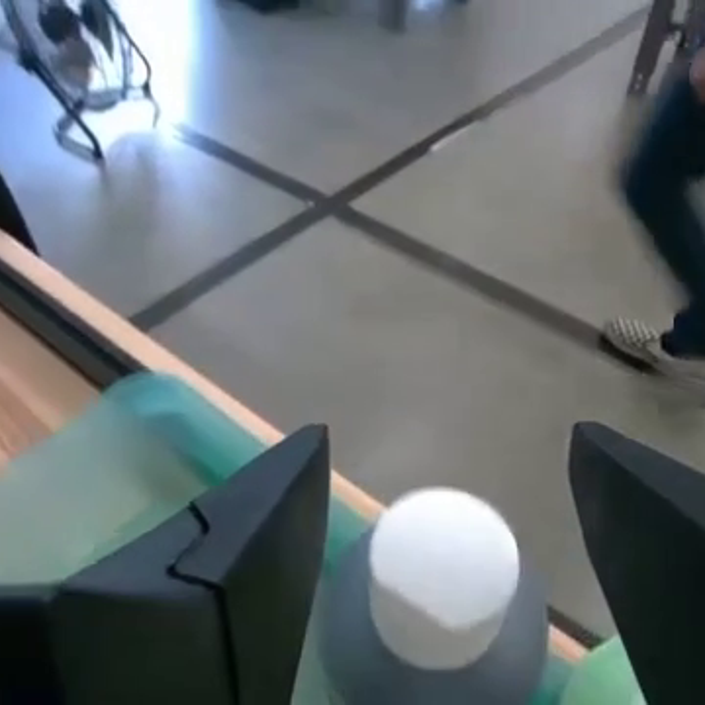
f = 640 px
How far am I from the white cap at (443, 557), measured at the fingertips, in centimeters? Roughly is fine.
roughly 2 centimeters
